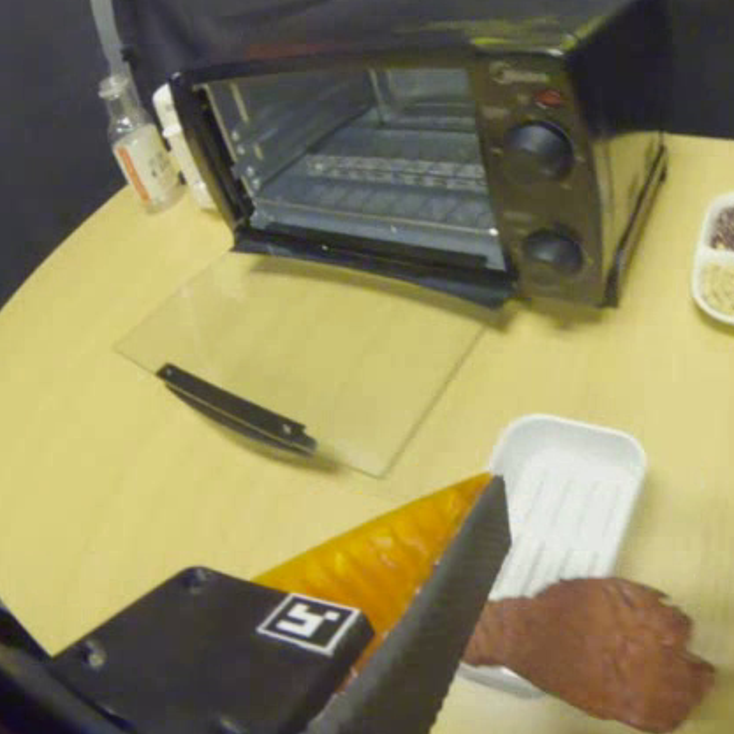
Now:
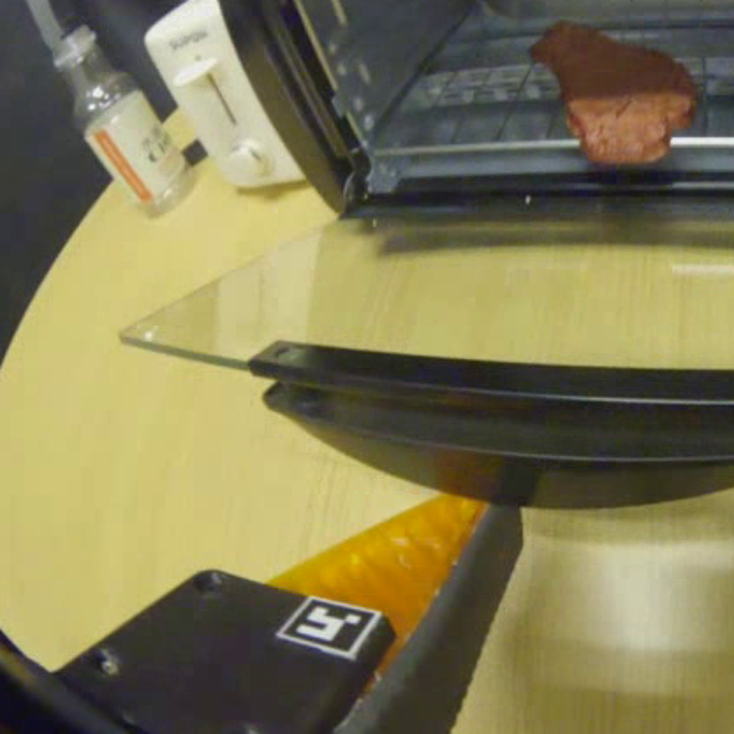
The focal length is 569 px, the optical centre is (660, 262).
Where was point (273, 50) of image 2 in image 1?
[198, 134]
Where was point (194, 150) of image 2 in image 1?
[180, 176]
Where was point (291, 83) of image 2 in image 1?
[208, 156]
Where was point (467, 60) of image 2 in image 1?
[355, 145]
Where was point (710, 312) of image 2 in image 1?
[385, 337]
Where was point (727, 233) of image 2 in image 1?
[432, 291]
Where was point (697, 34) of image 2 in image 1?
hidden
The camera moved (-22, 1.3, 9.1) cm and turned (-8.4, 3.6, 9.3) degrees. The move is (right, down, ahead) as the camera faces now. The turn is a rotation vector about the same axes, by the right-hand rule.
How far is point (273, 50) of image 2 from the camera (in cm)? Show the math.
Same point in image 1: (198, 134)
Lens distortion: too large to triangulate
Depth by eye ≈ 19.3 cm
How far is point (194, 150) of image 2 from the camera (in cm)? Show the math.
Same point in image 1: (180, 176)
Lens distortion: too large to triangulate
Depth by eye ≈ 39.3 cm
